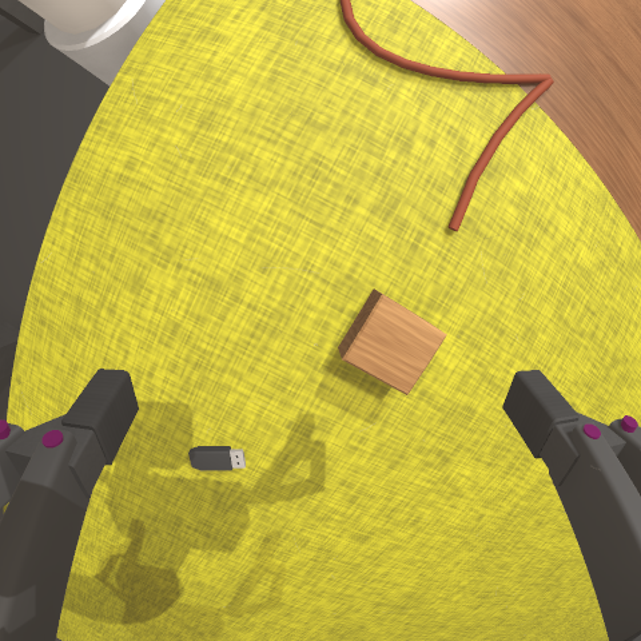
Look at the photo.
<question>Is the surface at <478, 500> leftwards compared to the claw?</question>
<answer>Nope</answer>
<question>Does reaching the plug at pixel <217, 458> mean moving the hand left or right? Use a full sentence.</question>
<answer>The side of the gripper that the plug at pixel <217, 458> is on is the left.</answer>
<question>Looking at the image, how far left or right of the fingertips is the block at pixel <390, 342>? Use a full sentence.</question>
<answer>Compared with the fingertips, the block at pixel <390, 342> sits off to the side by 4.5 cm to the right.</answer>
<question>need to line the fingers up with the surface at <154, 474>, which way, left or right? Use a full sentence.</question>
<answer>To line up with the surface at <154, 474>, the gripper must shift left.</answer>
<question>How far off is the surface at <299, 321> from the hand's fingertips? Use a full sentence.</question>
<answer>The distance separating the surface at <299, 321> from the fingertips is 13.7 cm.</answer>
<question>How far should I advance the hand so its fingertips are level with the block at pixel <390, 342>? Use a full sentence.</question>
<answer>Along where the gripper points, the separation between its tips and the block at pixel <390, 342> is 10.1 cm.</answer>
